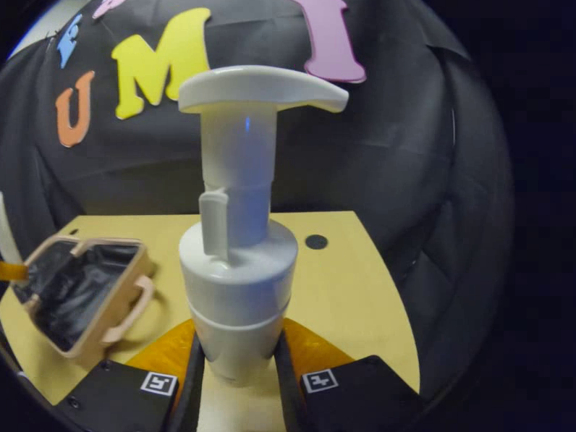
For the white pump bottle at x=237, y=238 versus the wooden table at x=352, y=310, the deeper object is the wooden table.
The distance from the white pump bottle at x=237, y=238 to the wooden table at x=352, y=310 is 13.1 in.
The camera is separated from the spot at x=72, y=140 by 18.8 in.
